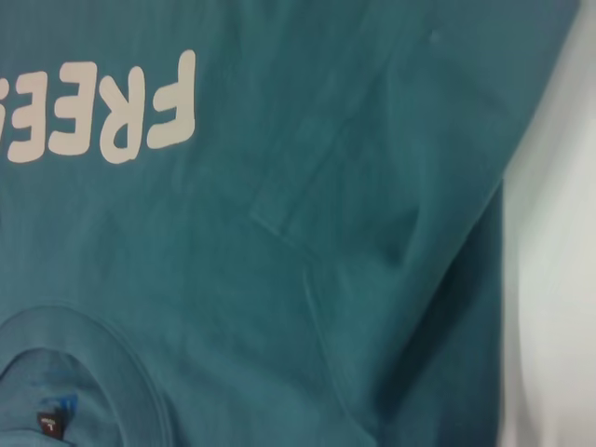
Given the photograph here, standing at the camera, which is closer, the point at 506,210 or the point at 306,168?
the point at 506,210

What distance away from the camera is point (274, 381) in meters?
0.250

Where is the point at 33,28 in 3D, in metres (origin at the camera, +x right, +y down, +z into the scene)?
(-0.166, -0.122, 0.351)

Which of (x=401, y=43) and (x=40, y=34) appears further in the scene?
(x=40, y=34)

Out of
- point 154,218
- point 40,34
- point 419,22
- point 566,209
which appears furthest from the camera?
point 40,34

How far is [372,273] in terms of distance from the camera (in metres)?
0.225

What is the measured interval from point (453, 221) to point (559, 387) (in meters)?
0.068

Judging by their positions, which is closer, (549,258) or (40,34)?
(549,258)

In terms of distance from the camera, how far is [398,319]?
21.5cm

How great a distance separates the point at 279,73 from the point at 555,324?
155 millimetres

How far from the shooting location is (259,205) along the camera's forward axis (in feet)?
0.852

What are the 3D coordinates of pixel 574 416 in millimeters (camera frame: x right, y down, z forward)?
(92, 65, 193)

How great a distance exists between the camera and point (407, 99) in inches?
8.92

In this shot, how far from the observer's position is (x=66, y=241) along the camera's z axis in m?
0.323

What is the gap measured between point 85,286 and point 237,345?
0.106 m

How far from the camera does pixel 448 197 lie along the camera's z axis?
0.697 ft

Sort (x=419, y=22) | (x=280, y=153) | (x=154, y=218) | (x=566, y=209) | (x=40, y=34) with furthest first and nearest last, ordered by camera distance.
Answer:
(x=40, y=34) > (x=154, y=218) > (x=280, y=153) > (x=419, y=22) > (x=566, y=209)

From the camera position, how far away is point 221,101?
275mm

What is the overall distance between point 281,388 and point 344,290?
54mm

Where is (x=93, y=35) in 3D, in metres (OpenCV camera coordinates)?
(-0.119, -0.108, 0.324)

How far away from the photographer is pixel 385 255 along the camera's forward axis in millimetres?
224

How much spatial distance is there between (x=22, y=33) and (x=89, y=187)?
4.76 inches

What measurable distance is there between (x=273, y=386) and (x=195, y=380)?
4.4 cm
